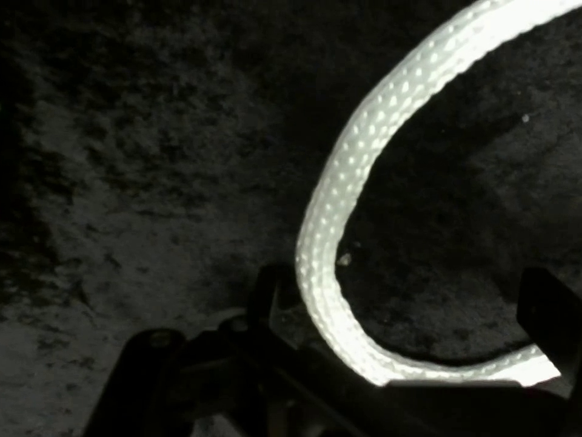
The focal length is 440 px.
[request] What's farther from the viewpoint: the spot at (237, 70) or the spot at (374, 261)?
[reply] the spot at (374, 261)
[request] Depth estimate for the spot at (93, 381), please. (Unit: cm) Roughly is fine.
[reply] about 18 centimeters
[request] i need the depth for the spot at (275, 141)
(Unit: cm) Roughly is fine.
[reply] about 14 centimeters
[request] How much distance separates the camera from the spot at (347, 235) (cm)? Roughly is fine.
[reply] about 16 centimeters
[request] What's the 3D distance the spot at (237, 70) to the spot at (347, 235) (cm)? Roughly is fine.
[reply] about 7 centimeters
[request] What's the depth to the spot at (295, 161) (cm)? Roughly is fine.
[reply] about 15 centimeters
